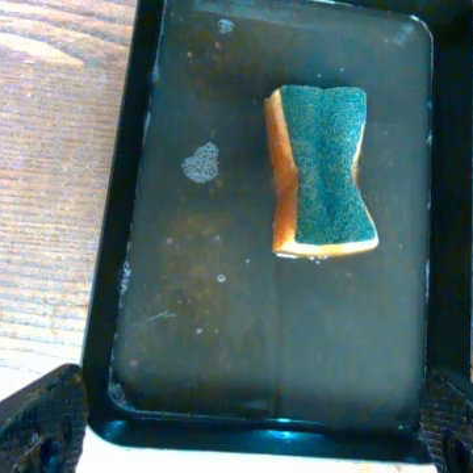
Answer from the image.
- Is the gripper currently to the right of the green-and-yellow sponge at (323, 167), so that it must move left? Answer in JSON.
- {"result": false}
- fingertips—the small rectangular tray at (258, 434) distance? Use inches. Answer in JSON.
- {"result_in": 5.7}
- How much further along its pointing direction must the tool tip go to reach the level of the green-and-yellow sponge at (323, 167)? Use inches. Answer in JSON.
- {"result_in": 5.9}
